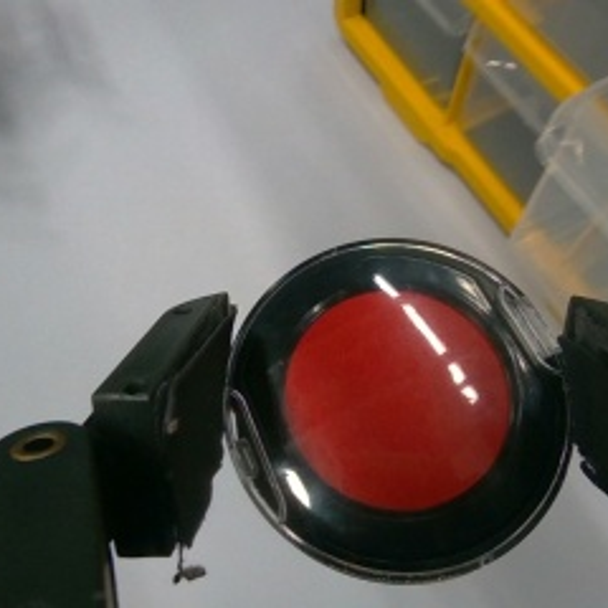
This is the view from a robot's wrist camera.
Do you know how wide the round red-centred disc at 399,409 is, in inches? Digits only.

1.3

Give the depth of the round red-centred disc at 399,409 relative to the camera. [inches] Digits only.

3.2

